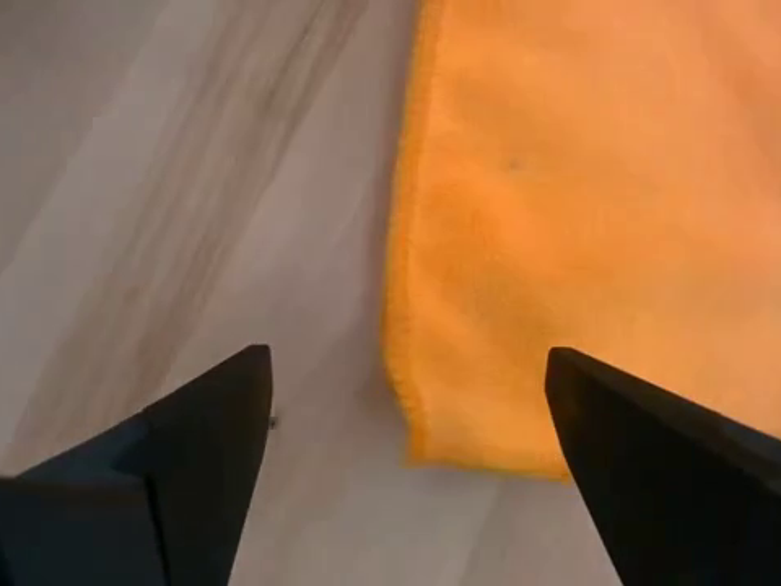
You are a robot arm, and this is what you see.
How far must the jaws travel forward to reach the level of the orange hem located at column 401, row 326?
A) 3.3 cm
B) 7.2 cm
A
